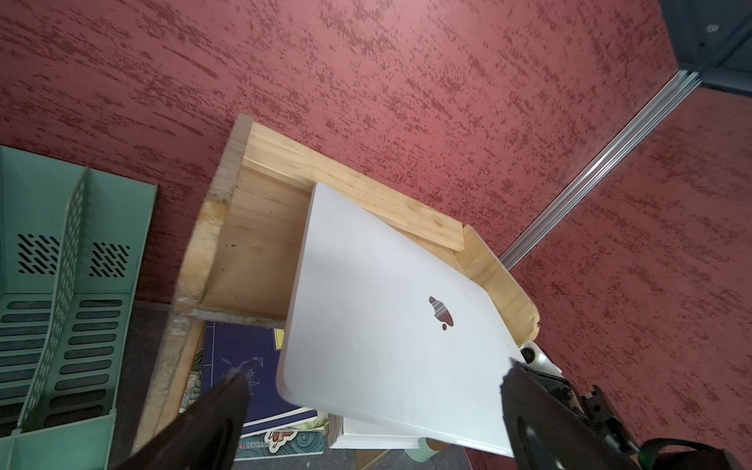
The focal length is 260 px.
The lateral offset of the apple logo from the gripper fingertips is 69 mm right.
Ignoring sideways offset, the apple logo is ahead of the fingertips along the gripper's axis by 138 mm.
